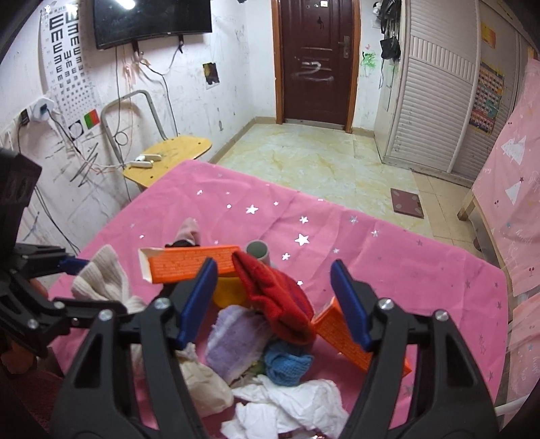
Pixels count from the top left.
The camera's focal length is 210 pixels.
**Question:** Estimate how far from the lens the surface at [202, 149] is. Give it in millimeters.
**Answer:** 825 mm

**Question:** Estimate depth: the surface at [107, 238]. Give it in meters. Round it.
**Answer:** 0.23 m

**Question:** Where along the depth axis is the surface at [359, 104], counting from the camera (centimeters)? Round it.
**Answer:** 195 cm

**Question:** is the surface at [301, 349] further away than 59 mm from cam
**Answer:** yes

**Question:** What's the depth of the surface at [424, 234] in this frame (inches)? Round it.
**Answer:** 44 in

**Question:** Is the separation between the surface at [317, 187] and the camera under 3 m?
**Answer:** yes

